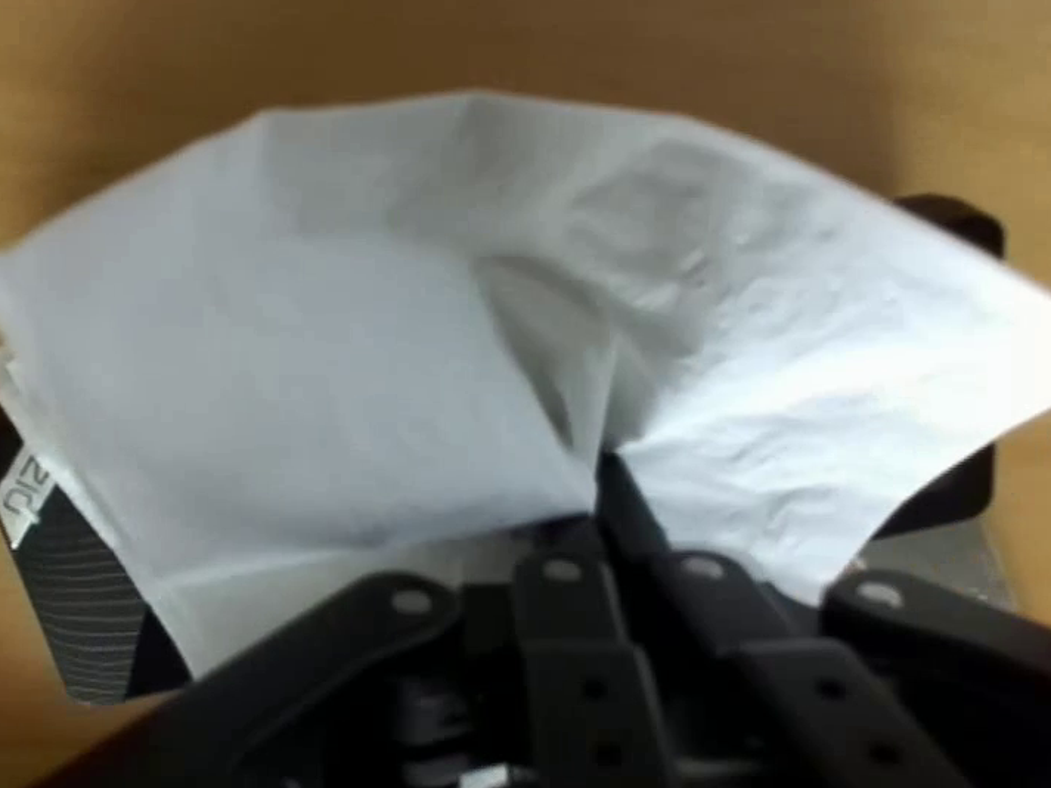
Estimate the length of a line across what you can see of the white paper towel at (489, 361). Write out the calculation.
Physical size ≈ 15.2 cm
Endpoints: (14, 418), (1050, 294)
Apparent size = √((1050 − 14)² + (418 − 294)²) = 1043 px
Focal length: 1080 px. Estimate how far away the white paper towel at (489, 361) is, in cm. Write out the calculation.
Depth = focal length × physical size ÷ apparent size = 1080 × 15.2 ÷ 1043 = 15.7 cm
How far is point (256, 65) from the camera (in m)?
0.168
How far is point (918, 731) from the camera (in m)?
0.092
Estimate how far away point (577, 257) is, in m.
0.153
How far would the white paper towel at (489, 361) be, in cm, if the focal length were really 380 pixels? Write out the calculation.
Depth = focal length × physical size ÷ apparent size = 380 × 15.2 ÷ 1043 = 5.5 cm
